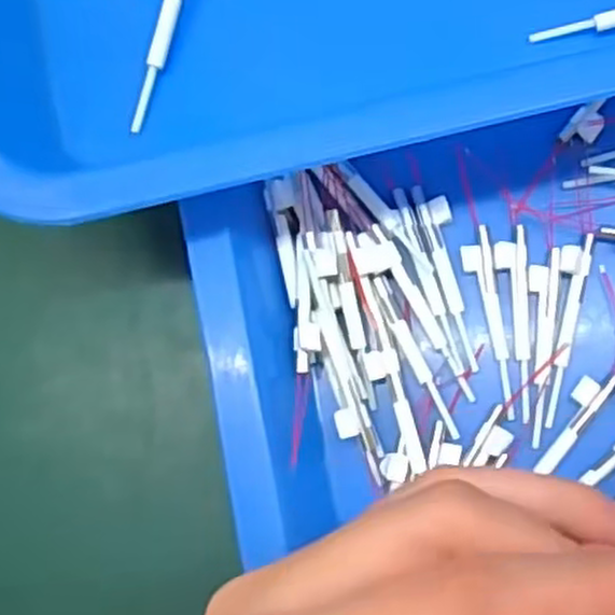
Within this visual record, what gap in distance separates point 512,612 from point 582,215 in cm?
15.7

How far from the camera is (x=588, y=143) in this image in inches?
10.28

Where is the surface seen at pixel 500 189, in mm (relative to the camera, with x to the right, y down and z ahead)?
(64, -39, 261)

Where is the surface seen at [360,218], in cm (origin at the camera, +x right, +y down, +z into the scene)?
(1.9, -2.9, 26.8)

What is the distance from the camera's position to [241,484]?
240 mm

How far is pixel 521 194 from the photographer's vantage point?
26.0 cm

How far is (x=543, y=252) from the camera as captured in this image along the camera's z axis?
0.26 m

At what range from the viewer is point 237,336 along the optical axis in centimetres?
24.5

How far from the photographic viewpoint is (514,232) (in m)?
0.26

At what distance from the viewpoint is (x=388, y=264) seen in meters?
0.26

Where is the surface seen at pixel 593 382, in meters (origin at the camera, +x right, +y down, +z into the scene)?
(0.092, 0.024, 0.247)

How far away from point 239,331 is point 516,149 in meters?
0.11

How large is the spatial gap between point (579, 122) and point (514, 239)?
1.81 inches

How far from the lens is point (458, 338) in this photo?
25.9cm

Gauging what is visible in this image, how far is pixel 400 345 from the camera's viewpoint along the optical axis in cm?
25.9
